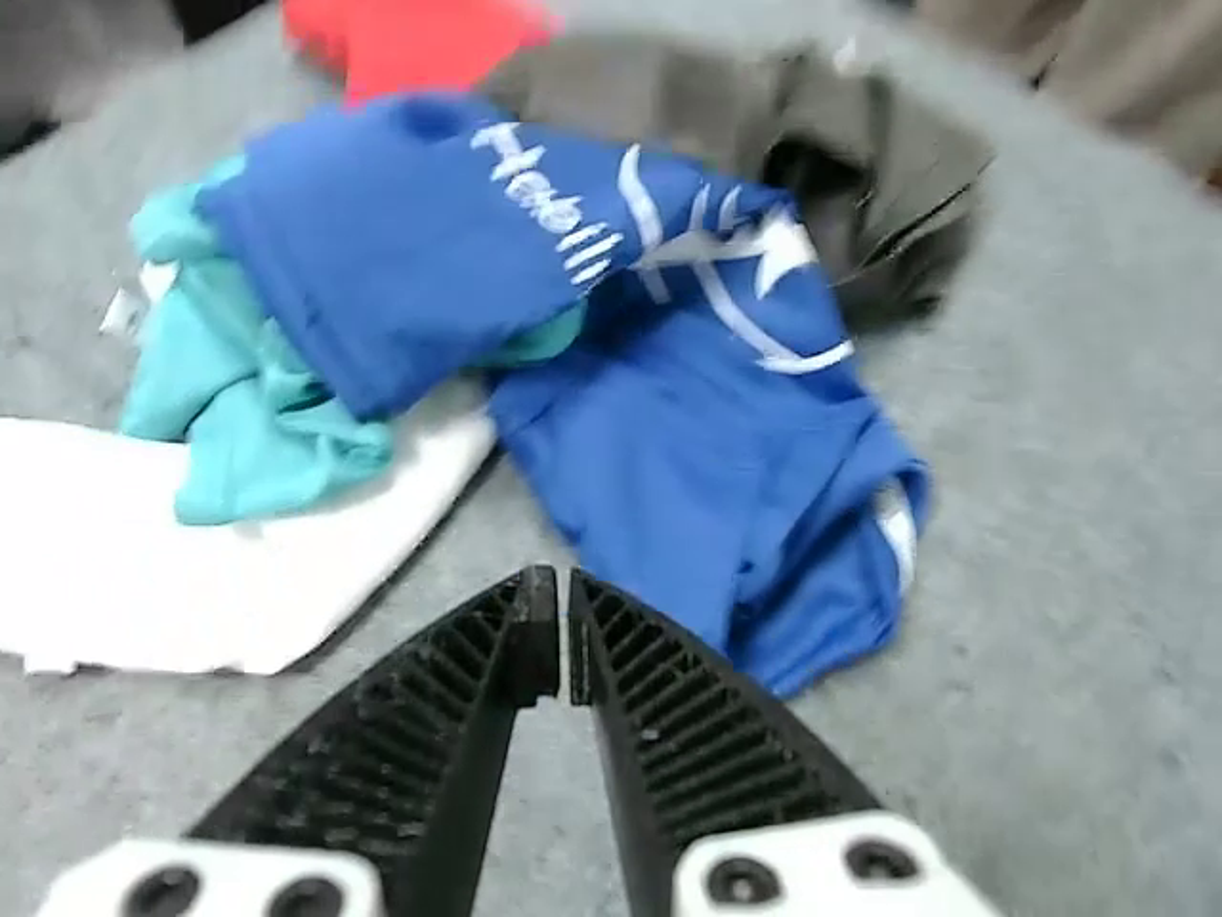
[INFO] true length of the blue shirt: 0.259m
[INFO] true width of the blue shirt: 0.123m
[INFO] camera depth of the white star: 0.325m
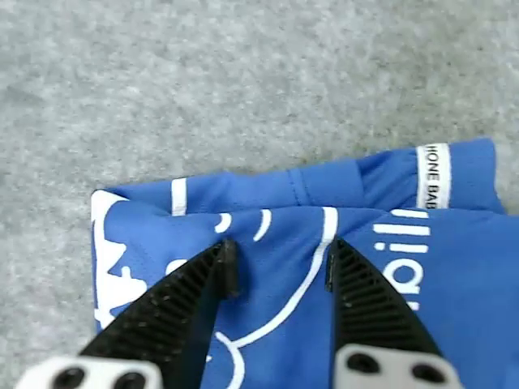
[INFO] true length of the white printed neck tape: 0.023m
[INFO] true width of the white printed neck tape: 0.012m
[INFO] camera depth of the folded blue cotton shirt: 0.128m
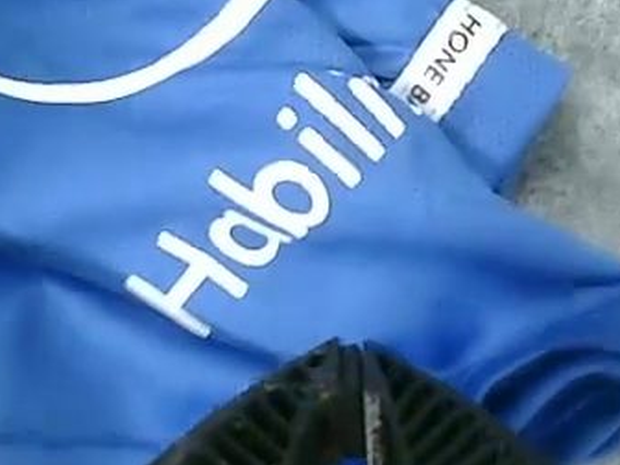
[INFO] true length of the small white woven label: 0.021m
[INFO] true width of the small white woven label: 0.011m
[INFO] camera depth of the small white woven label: 0.150m
